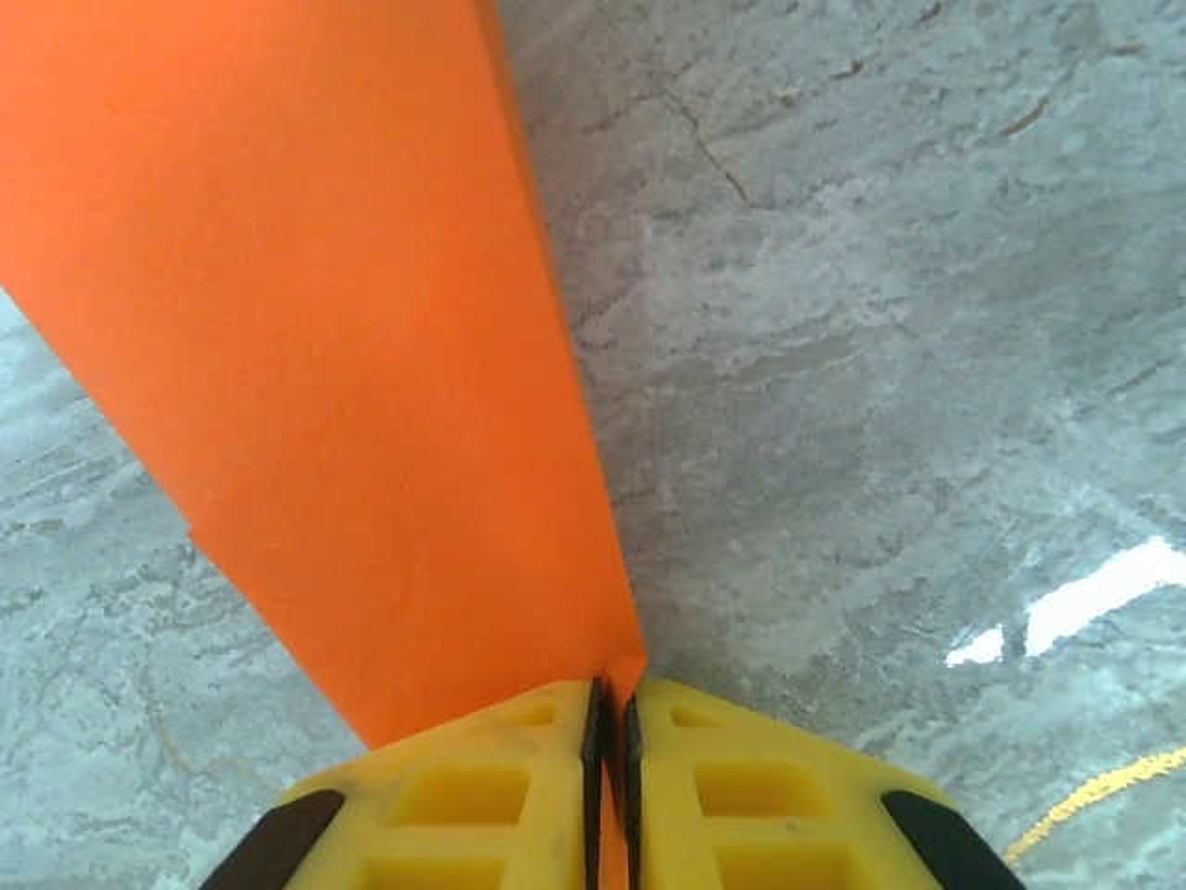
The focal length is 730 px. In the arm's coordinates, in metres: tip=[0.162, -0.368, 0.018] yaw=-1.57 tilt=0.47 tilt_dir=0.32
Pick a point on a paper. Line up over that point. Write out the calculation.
Paper: pixel (336, 371)
Going straight down, the gripper lands at: (615, 712)
Error right in the image ~ -0.038 m
Error up in the image ~ 0.045 m
Image right, in the arm's axes = (cos(yaw), sin(yaw)) = (cos(-1.57), sin(-1.57)) = (0.001, -1.000)
Image up, in the arm's axes = (-sin(yaw), cos(yaw)) = (1.000, 0.001)
Move = error right * image right + error up * image up = -0.038 * (0.001, -1.000) + 0.045 * (1.000, 0.001) = (0.045, 0.038) m
Target = tip + move = (0.162, -0.368) + (0.045, 0.038) = (0.207, -0.330) m
Length of the move = sqrt(0.045**2 + 0.038**2) = 0.059 m
Lined up already (within 0.02 m)? 0.059 >= 0.02, so no
